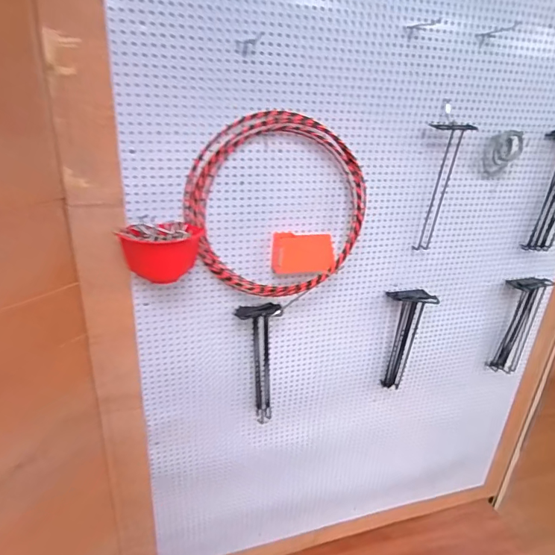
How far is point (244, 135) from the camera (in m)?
0.87
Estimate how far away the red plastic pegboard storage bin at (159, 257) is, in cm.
86.0
